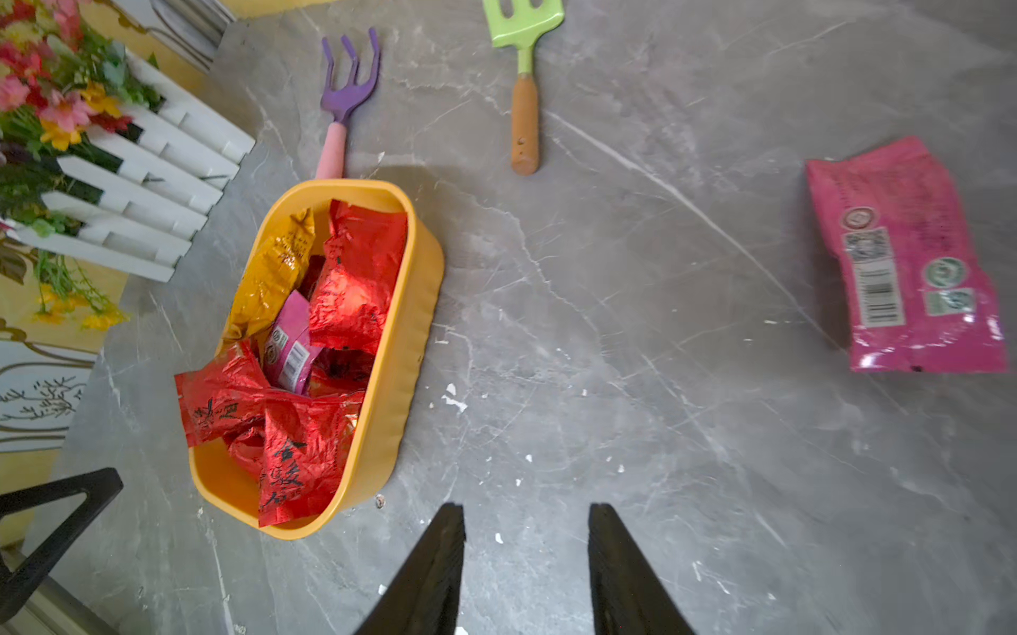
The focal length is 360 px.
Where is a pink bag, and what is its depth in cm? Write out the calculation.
Location: (884, 197)
Opposite edges: (881, 148), (932, 371)
Size in pixels = √((932 − 881)² + (371 − 148)²) = 229 px
True size ≈ 13.5 cm
Distance from the camera = focal length × true size / size in pixels = 360 × 13.5 / 229 = 21.2 cm
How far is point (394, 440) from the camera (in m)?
0.275
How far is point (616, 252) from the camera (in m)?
0.274
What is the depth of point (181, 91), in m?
0.379
